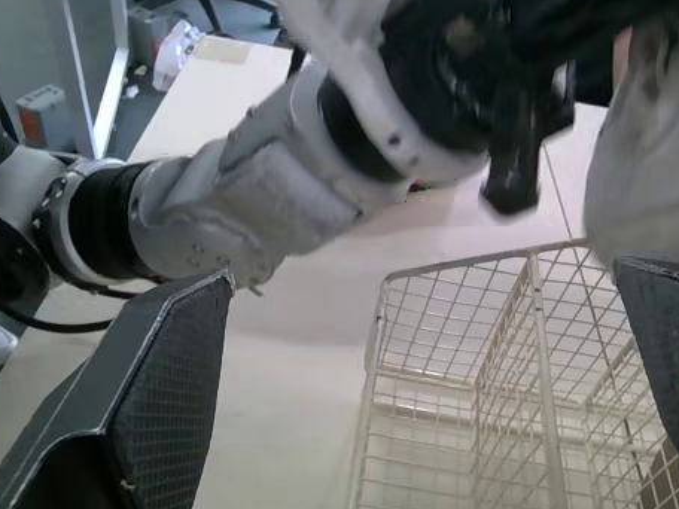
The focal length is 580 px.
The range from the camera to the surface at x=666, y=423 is 3 inches.
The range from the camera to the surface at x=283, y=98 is 8 inches.
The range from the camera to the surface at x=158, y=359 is 3 inches.
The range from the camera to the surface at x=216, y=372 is 4 inches.
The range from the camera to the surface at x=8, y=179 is 12 inches.
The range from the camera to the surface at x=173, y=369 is 3 inches.
